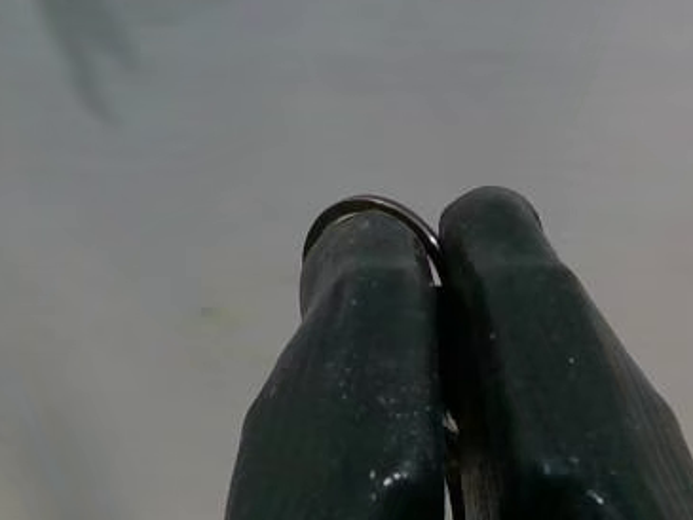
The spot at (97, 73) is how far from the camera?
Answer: Close to 0.345 metres.
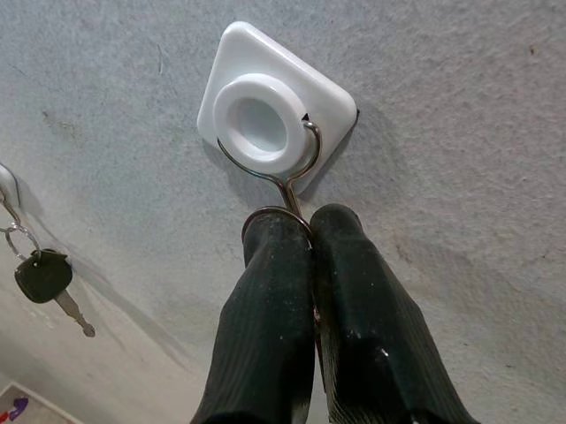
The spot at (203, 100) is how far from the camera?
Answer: Close to 0.107 metres.
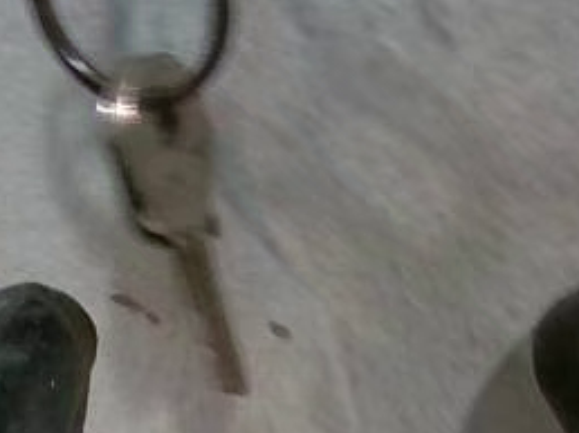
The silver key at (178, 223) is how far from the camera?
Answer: Close to 0.127 metres.
